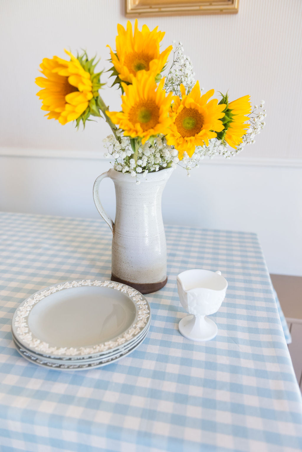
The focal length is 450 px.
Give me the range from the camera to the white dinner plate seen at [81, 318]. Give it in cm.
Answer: 76.9 cm
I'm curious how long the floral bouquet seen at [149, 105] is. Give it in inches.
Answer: 13.3 in
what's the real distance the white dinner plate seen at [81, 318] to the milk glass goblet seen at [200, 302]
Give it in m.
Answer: 0.209 m
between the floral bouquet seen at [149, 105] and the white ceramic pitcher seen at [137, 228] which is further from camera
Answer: the white ceramic pitcher
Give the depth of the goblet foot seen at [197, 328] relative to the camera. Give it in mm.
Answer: 755 mm
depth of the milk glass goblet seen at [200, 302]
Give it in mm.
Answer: 707 mm
